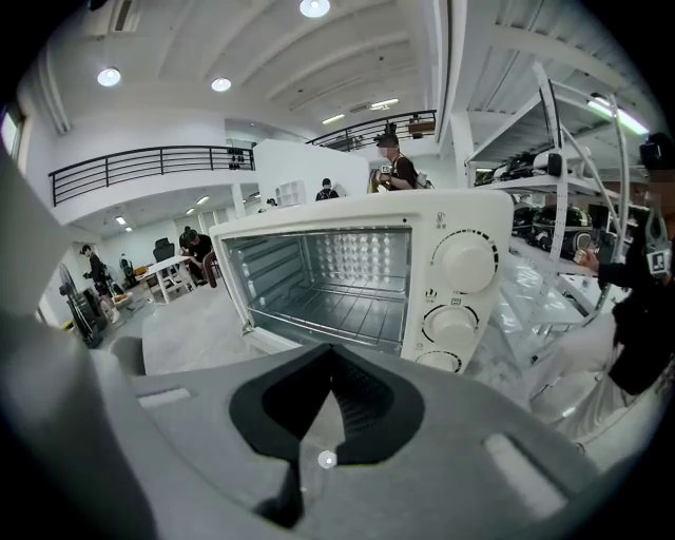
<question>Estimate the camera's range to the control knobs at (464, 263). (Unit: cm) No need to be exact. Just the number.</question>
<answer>9</answer>
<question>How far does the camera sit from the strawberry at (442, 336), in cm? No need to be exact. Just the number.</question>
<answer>can't see any strawberry</answer>
